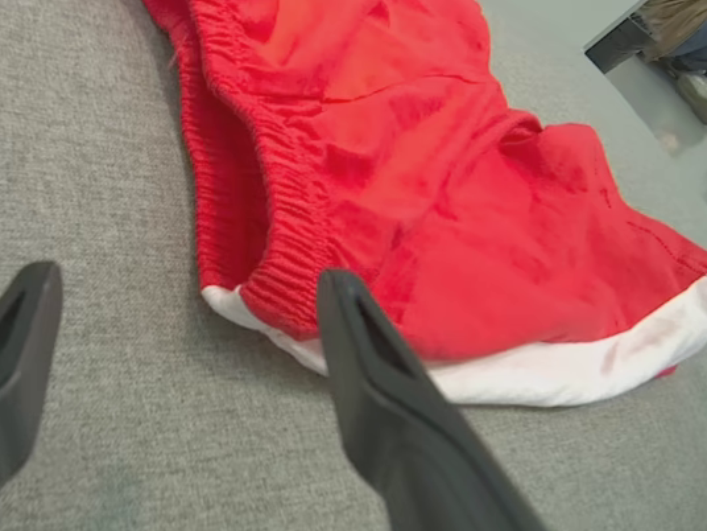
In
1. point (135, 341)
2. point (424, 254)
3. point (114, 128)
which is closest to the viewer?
point (135, 341)

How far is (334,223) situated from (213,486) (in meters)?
0.073

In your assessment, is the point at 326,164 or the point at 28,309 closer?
the point at 28,309

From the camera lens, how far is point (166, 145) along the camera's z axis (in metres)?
0.188

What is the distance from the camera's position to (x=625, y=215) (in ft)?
1.217

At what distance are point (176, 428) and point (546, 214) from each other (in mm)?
220

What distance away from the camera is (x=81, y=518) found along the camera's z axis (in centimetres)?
12.5

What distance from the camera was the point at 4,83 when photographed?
0.156 meters

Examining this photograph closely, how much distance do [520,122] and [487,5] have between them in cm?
24.9

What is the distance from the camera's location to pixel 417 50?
30.3 cm

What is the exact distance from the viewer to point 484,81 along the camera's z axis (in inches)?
13.49

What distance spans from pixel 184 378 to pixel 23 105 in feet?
0.281

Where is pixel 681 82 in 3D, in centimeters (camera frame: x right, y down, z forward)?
(130.6, -75.4, 304.7)

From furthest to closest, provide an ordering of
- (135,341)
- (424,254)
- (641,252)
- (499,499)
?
1. (641,252)
2. (424,254)
3. (135,341)
4. (499,499)

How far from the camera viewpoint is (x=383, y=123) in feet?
0.760

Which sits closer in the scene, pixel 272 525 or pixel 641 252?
pixel 272 525

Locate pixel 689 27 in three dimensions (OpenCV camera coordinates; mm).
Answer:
(1226, -898, 2781)

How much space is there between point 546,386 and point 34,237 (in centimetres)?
19.2

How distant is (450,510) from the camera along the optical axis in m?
0.072

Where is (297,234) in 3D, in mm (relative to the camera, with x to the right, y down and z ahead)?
(-14, -8, 159)

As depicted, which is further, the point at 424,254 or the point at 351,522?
the point at 424,254

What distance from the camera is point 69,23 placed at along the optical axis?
18.5 cm

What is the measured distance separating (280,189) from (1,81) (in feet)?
0.269
